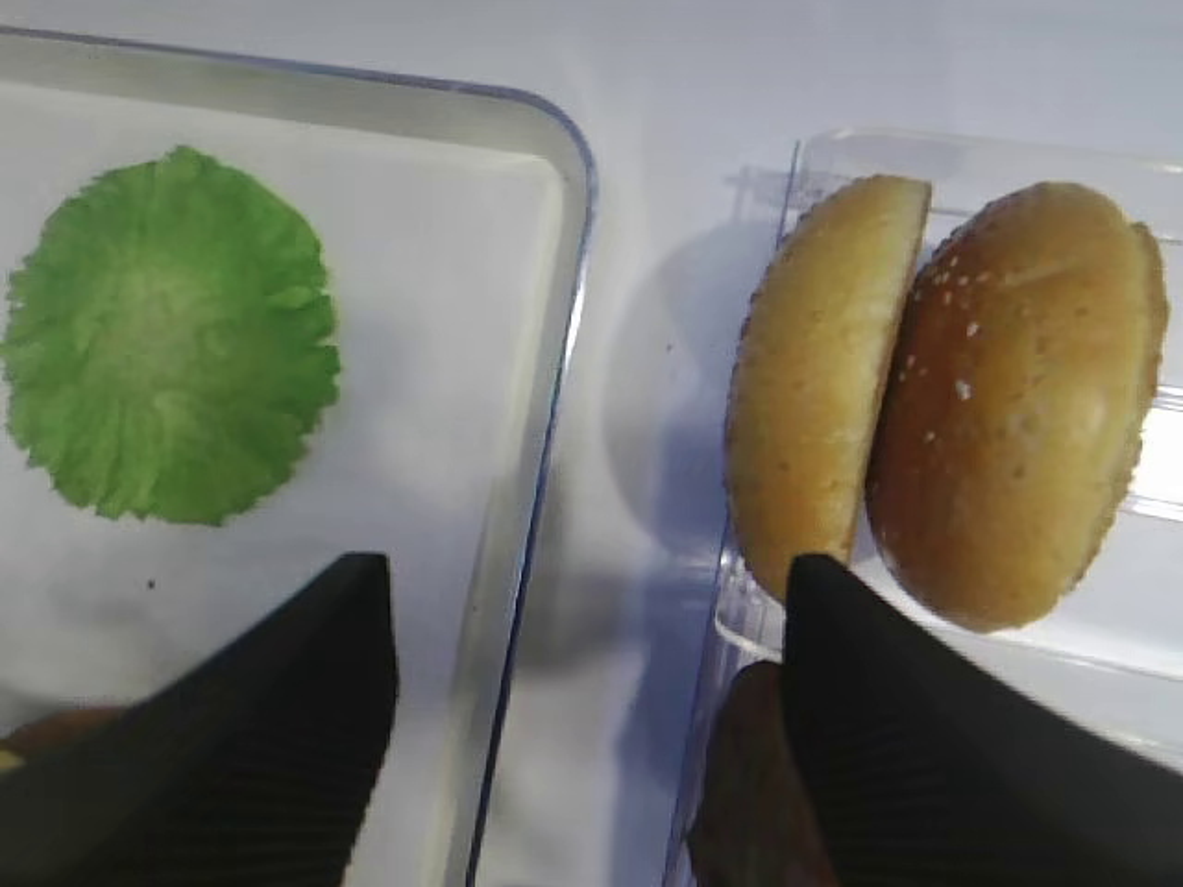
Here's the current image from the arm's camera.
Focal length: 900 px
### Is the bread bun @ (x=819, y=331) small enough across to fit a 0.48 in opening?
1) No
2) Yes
1) No

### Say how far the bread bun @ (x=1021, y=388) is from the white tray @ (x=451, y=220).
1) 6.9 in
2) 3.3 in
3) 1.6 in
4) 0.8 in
1) 6.9 in

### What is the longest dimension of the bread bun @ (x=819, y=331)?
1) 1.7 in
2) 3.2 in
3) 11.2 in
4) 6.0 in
2) 3.2 in

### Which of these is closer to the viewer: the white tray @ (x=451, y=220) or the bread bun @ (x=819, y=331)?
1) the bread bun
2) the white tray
1) the bread bun

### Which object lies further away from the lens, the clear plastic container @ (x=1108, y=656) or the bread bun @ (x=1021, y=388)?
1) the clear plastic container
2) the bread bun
1) the clear plastic container

